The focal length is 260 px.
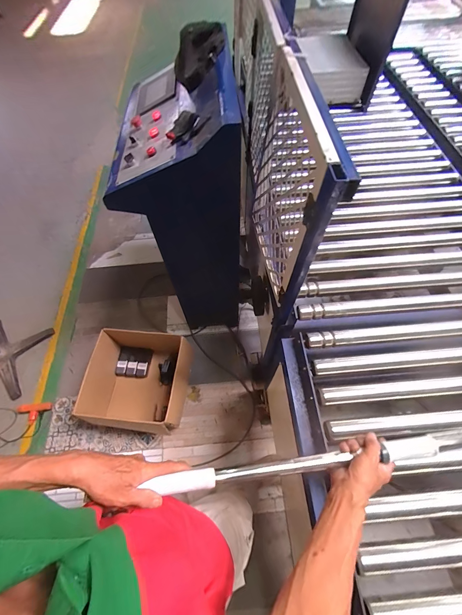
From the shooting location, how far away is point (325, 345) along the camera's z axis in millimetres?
739

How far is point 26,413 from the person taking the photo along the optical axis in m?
1.383

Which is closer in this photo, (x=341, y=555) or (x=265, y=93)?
(x=341, y=555)

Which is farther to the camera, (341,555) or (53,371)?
(53,371)

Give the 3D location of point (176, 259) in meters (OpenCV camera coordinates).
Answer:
(-0.252, -0.222, 1.193)

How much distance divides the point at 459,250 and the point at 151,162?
1.052m

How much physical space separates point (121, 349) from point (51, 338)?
0.521 m

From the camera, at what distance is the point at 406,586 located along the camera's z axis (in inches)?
19.87

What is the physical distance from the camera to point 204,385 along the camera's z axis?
144.2cm

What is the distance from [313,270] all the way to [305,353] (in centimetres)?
28.4

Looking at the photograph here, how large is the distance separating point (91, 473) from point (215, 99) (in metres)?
0.865

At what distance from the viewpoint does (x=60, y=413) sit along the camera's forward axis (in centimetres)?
138.1

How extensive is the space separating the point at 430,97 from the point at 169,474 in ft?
6.493

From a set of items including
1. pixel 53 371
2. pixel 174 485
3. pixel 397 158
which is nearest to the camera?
pixel 174 485

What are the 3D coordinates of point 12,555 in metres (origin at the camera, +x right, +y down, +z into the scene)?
(-0.143, 0.162, 0.170)

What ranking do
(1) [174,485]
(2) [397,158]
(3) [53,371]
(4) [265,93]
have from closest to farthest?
(1) [174,485], (4) [265,93], (2) [397,158], (3) [53,371]

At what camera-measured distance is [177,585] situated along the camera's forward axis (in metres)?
0.255

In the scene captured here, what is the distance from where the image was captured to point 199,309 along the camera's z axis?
1.516 m

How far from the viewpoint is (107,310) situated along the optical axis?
1.653 metres

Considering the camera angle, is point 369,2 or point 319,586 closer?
point 319,586

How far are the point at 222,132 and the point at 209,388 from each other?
1.190 metres

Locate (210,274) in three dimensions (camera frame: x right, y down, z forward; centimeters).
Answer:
(-10.4, -17.1, 134.4)

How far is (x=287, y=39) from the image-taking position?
23.34 inches
